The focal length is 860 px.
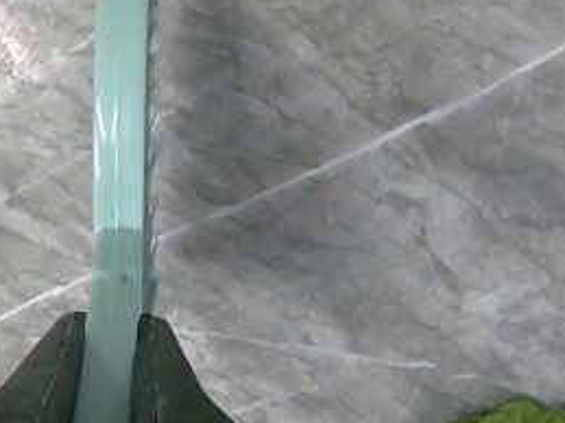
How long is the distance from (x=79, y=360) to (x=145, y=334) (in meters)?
0.014

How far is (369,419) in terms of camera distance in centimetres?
32.8

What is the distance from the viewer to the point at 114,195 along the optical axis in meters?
0.156

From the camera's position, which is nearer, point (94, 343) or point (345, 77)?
point (94, 343)

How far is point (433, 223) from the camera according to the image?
303 mm

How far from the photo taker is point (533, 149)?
0.294 m

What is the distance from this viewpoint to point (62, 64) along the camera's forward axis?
289 mm

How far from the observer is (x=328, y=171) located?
29.9cm

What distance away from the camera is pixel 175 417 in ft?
0.306

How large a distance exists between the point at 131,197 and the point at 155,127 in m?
0.142

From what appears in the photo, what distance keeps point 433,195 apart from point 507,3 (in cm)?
6.5

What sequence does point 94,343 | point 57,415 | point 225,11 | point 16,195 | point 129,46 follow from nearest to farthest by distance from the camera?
point 57,415 < point 94,343 < point 129,46 < point 225,11 < point 16,195

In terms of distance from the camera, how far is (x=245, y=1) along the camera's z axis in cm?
28.1

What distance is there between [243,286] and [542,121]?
113 millimetres

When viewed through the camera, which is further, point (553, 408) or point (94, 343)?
point (553, 408)

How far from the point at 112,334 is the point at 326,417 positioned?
0.694 ft

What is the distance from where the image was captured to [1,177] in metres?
0.302

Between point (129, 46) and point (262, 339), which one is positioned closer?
point (129, 46)

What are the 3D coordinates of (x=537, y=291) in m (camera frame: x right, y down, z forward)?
(0.086, 0.027, 0.310)

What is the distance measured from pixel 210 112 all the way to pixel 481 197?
0.310 feet

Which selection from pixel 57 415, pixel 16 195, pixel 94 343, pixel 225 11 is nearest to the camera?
pixel 57 415

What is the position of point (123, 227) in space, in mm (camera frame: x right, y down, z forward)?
(-29, 3, 154)

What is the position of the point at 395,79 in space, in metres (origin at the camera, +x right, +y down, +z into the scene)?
(0.036, -0.043, 0.288)
